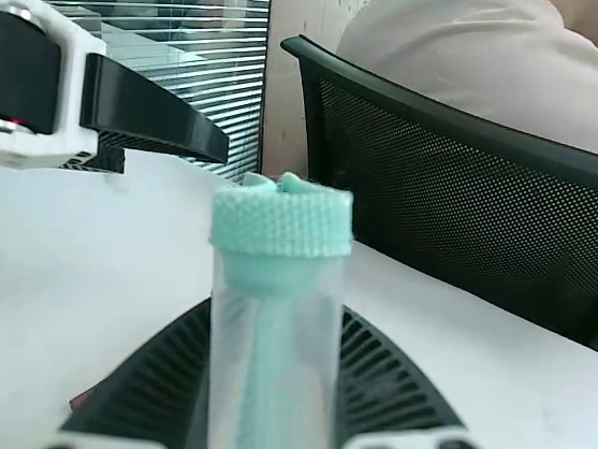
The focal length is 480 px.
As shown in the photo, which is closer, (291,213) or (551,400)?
(291,213)

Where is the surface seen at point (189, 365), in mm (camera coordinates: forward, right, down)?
(97, -22, 28)

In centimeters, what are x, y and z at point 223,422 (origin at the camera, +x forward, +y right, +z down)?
(9.3, -1.4, 3.8)

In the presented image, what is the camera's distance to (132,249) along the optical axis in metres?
0.368

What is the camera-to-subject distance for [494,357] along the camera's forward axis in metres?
0.359

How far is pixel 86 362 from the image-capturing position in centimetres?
28.6

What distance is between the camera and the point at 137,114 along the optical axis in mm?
198

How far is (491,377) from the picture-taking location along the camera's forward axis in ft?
1.124

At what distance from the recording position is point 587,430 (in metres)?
0.324

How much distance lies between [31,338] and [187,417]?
25.1 cm

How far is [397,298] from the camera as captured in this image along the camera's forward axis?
388mm

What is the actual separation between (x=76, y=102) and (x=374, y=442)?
0.517 ft

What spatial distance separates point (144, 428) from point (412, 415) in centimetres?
4.6

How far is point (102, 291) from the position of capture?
1.085 feet

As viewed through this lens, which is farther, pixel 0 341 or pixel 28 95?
pixel 0 341

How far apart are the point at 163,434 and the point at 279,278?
0.033m

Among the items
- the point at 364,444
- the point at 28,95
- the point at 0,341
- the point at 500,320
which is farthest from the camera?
the point at 500,320

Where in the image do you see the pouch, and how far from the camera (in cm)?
[280, 292], 8.7 cm

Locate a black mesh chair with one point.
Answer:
(476,194)
